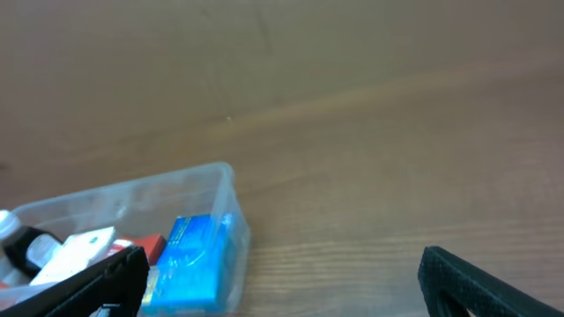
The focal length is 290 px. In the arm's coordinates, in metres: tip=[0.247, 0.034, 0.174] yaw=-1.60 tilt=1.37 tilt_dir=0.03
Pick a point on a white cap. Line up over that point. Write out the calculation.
White cap: pixel (14, 223)
Where the gripper would land: below the picture
Offset right in the picture ≈ -0.358 m
Offset up in the picture ≈ 0.170 m
Picture right, in the arm's axes = (cos(yaw), sin(yaw)) = (cos(-1.60), sin(-1.60)) = (-0.029, -1.000)
Picture up, in the arm's axes = (-sin(yaw), cos(yaw)) = (1.000, -0.029)
Move = offset right × picture right + offset up × picture up = -0.358 × (-0.029, -1.000) + 0.170 × (1.000, -0.029) = (0.180, 0.353) m
New position = tip + move = (0.247, 0.034) + (0.180, 0.353) = (0.427, 0.387) m
Length of the move = √(0.180² + 0.353²) = 0.396 m
Already lined up (within 0.02 m)? 0.396 ≥ 0.02, so no
